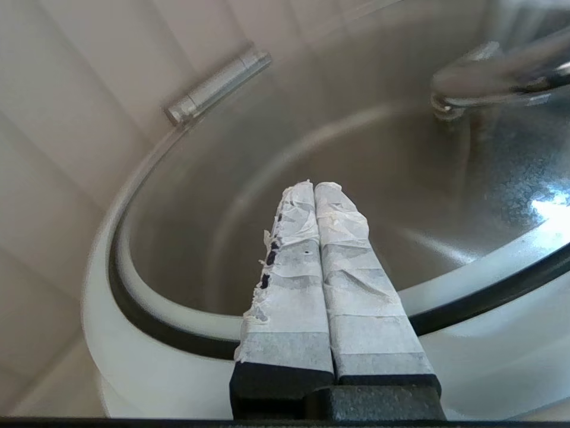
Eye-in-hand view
From where the camera sits, does the spot at (256, 44) lie nearer than the spot at (28, 286)?
A) Yes B) No
B)

Not the pixel distance, the real one: how far is the spot at (198, 47) from the spot at (51, 235)?
A) 0.767 m B) 0.406 m C) 0.215 m D) 0.114 m
C)

Distance of the spot at (256, 44) relative to the spot at (31, 297)?
A) 0.323 m B) 0.162 m C) 0.081 m D) 0.645 m
A)

Measured from the camera, is the spot at (198, 47) farther than the spot at (31, 297)?
A) Yes B) No
A)

